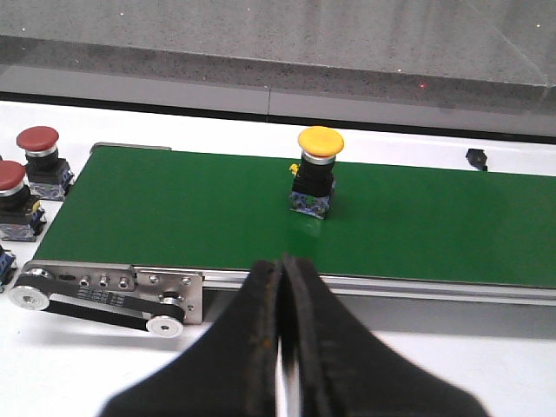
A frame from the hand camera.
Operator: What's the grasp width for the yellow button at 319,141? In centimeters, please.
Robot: Roughly 3.7 centimeters.
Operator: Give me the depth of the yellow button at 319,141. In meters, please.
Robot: Roughly 0.339 meters.
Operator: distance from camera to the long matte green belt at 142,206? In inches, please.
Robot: Roughly 14.6 inches.
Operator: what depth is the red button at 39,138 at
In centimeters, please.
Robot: Roughly 42.1 centimeters.
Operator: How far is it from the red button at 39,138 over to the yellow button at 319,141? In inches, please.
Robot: Roughly 11.0 inches.
